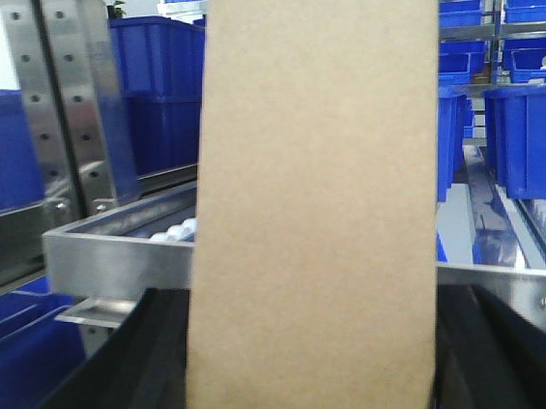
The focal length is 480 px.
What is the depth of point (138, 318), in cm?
9.7
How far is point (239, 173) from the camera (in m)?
0.095
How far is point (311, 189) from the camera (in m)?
0.094
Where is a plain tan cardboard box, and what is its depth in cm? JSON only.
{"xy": [317, 164], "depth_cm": 9.4}
